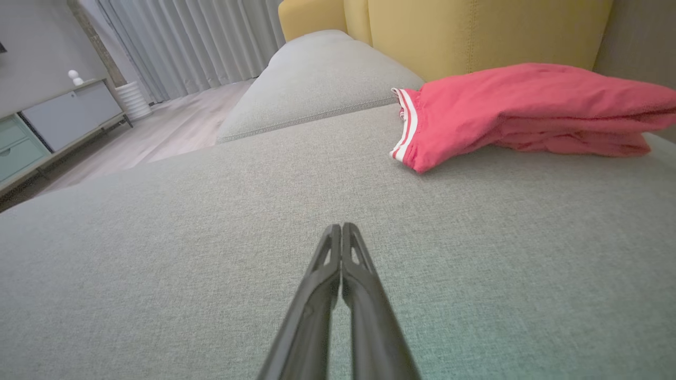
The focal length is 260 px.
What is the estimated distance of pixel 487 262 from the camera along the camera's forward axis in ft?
0.54

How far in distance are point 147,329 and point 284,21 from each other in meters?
2.95

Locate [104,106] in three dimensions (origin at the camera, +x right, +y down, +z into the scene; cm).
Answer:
(-217.7, -97.5, 233.2)

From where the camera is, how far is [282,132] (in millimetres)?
414

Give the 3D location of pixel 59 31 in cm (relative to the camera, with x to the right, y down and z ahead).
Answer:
(-263.2, -169.5, 226.0)

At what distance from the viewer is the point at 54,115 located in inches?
72.47

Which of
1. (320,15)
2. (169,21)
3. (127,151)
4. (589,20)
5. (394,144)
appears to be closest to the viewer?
(394,144)

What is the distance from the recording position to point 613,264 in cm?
14.8

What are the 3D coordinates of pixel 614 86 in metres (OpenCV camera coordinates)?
(0.218, -0.098, 0.192)

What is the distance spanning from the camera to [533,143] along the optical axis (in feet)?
0.76

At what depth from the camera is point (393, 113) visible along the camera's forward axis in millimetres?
379

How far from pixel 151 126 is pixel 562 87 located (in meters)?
3.08

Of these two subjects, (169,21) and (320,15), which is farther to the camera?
(169,21)

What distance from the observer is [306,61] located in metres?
1.02

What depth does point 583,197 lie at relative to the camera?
189 millimetres

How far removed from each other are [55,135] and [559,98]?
284.2cm

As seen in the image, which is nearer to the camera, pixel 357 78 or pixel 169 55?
pixel 357 78

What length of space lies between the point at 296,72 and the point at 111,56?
319.9 cm

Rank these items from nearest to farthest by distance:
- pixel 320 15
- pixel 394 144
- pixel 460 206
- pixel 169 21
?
pixel 460 206, pixel 394 144, pixel 320 15, pixel 169 21

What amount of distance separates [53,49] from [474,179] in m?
3.65

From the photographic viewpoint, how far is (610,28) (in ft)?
1.59

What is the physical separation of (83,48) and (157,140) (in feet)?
5.51

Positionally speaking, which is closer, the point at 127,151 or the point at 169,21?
the point at 127,151
